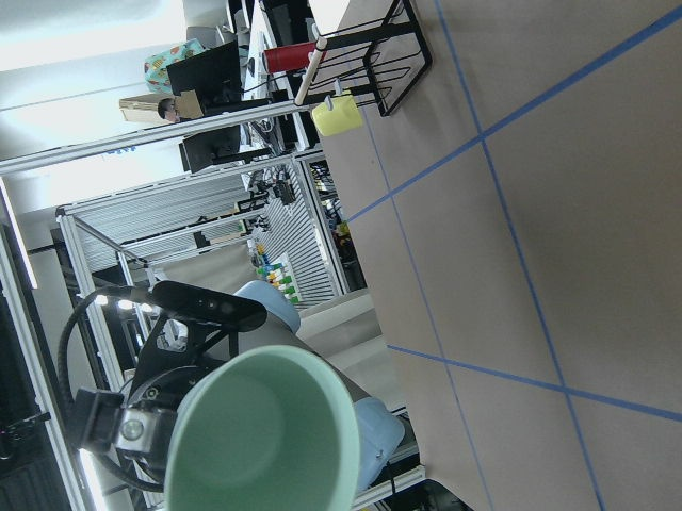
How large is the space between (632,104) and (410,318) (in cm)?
83.7

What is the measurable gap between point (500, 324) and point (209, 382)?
76.1cm

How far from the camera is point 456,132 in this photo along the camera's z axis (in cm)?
80.4

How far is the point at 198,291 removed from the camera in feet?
1.156

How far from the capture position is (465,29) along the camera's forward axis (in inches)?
27.71

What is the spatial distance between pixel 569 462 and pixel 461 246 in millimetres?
394

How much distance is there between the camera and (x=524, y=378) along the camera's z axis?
83.3 cm

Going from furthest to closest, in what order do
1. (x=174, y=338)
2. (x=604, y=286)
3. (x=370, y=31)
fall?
(x=370, y=31) → (x=604, y=286) → (x=174, y=338)

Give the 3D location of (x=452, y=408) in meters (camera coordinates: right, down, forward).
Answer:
(0.265, 0.369, 1.174)

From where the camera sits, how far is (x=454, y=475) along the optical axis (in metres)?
1.295

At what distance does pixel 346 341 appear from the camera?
2.082 meters

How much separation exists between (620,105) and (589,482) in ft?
1.854

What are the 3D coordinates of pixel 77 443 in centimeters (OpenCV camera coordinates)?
(-11.9, 8.6, 22.2)

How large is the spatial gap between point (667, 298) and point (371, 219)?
0.846 meters

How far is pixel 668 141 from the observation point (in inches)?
18.41

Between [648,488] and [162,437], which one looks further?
[648,488]

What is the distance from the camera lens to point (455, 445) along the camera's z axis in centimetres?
122.5

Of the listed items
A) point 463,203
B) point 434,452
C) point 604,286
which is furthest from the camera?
point 434,452

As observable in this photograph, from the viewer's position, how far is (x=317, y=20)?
1.512 meters

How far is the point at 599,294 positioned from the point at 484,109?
30.4 cm

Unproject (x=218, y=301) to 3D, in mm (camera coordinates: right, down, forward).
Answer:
(-89, 35, 357)

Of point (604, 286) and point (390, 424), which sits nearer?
point (390, 424)

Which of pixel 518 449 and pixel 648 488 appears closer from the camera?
pixel 648 488
